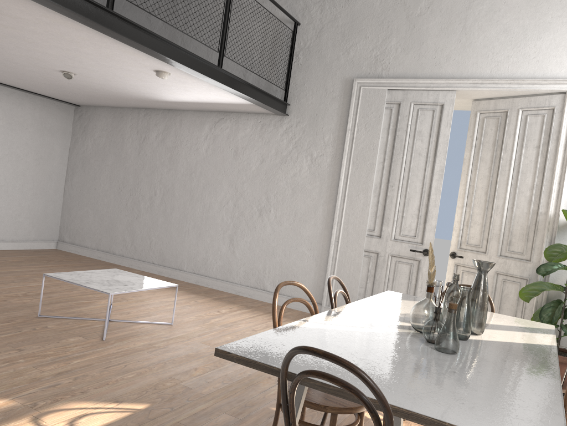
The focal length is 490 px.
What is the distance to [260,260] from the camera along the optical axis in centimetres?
653

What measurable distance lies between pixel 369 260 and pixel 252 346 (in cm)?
421

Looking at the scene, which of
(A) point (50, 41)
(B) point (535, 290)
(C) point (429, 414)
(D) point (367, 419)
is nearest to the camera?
(C) point (429, 414)

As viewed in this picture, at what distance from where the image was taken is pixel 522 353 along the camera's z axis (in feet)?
7.55

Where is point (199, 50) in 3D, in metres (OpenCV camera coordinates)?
(-1.23, -2.43, 7.15)

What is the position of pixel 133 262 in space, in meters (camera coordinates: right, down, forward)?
(-2.30, 0.69, 7.55)

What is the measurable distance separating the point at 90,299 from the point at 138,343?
60.2 inches

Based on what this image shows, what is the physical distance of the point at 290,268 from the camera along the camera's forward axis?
631 centimetres

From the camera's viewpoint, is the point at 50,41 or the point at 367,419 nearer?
the point at 367,419

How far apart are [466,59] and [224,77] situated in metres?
2.66

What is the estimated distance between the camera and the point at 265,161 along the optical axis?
258 inches

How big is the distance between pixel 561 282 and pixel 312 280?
2.73 m

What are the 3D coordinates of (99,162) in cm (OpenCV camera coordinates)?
(-300, -89, 802)

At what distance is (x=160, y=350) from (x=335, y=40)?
4.26 meters

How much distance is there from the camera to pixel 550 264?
4543 millimetres

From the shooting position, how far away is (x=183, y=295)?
20.2ft

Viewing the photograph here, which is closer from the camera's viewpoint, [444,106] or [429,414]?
[429,414]

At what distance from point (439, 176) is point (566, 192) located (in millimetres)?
1248

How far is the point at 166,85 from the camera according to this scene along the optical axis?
5603mm

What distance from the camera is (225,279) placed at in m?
6.78

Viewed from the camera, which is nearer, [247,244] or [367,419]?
[367,419]

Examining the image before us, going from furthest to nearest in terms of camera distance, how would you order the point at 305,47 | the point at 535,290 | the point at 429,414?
the point at 305,47 > the point at 535,290 > the point at 429,414

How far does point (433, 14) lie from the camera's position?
18.3ft
